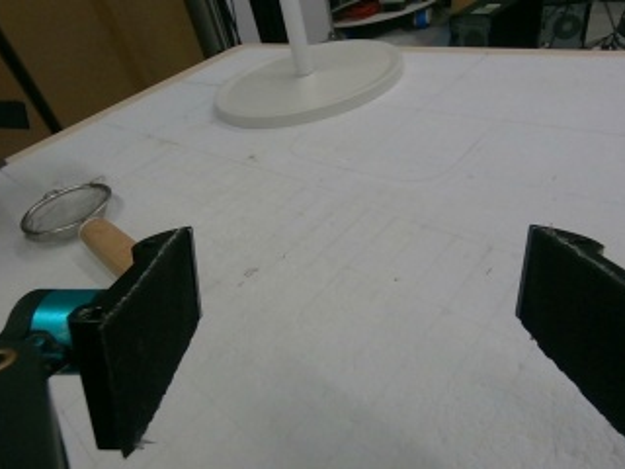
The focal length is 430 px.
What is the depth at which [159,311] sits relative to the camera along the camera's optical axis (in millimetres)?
81

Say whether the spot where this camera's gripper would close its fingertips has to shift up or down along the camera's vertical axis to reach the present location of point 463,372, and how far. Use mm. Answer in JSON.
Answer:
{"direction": "down", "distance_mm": 48}

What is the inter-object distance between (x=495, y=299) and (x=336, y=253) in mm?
87

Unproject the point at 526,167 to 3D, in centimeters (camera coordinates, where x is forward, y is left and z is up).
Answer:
(26.2, -13.3, 4.2)

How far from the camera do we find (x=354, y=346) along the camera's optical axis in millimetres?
189

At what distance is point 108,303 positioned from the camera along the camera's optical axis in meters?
0.068

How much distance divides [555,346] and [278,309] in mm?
146

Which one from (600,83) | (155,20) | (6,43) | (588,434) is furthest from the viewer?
(155,20)

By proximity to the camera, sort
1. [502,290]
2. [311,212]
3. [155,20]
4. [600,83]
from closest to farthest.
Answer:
[502,290] → [311,212] → [600,83] → [155,20]

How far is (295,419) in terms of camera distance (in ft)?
0.554

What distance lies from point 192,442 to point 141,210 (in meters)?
0.212

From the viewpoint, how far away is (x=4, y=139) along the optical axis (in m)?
1.685

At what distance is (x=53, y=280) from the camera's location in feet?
0.938

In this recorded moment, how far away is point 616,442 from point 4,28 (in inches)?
81.59

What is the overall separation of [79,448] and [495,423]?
169 mm

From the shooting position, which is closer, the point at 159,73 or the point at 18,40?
the point at 18,40

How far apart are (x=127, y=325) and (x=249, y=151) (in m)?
0.315

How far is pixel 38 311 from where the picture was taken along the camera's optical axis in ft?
0.241

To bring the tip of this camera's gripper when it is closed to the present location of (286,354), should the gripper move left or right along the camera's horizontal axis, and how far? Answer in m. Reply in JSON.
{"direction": "left", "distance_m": 0.021}

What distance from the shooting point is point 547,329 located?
0.092m

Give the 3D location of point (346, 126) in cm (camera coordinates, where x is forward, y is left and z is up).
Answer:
(36.6, -3.0, 9.3)

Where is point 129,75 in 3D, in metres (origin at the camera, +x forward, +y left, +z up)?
(1.886, 0.813, 0.710)

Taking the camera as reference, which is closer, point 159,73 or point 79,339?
point 79,339

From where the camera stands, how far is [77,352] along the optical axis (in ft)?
0.214

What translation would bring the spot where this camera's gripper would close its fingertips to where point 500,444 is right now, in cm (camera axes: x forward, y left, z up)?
(3.2, -5.5, -6.5)

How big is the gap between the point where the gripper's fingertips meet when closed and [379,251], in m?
0.124

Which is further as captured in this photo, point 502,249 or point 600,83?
point 600,83
